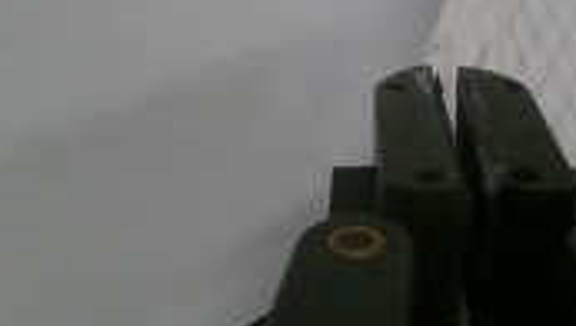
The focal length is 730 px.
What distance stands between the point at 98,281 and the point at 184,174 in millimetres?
26

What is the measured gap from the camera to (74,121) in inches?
5.92

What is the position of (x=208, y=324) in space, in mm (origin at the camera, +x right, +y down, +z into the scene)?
(-15, 31, 144)

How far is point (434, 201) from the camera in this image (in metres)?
0.08

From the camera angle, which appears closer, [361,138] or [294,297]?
[294,297]

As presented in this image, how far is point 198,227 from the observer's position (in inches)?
5.85

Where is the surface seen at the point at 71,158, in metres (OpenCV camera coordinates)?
(-0.042, -0.001, 0.149)

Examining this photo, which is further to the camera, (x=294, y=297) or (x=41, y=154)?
(x=41, y=154)

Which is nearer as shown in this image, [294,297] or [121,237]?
[294,297]

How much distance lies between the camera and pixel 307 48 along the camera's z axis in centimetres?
16.0

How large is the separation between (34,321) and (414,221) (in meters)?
0.09

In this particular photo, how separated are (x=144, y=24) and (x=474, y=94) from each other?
78 mm

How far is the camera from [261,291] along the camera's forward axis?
0.15m

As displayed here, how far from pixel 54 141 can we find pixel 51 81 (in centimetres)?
1.3

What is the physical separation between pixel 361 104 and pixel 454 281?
7.9 centimetres

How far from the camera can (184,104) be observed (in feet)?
0.51

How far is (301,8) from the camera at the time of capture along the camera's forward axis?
6.36 inches

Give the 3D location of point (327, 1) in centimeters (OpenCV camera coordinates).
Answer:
(0.9, -3.7, 16.3)

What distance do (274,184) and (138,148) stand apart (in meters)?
0.03

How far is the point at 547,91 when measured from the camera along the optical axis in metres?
0.16

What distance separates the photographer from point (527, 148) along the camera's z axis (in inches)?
3.44
